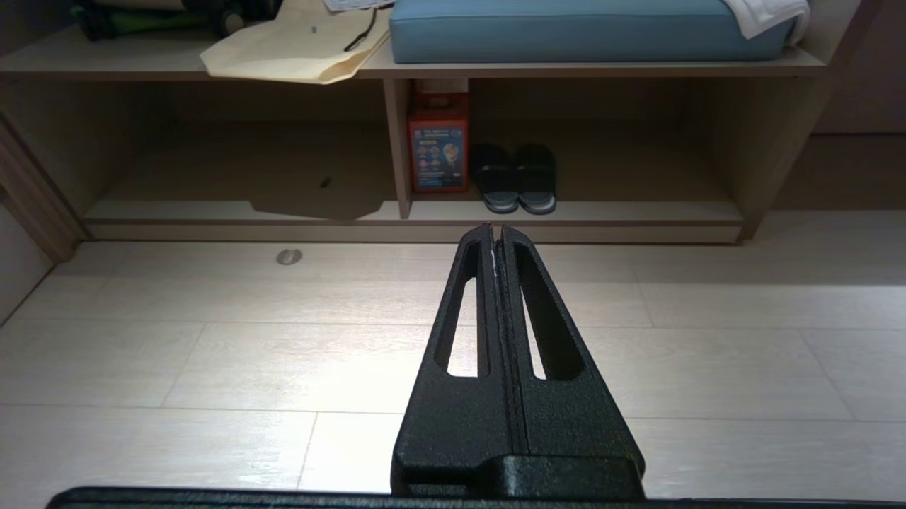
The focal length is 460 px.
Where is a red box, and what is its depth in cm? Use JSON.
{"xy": [439, 117], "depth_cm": 103.4}
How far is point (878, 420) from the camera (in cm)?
77.6
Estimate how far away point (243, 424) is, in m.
0.787
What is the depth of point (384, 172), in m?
1.210
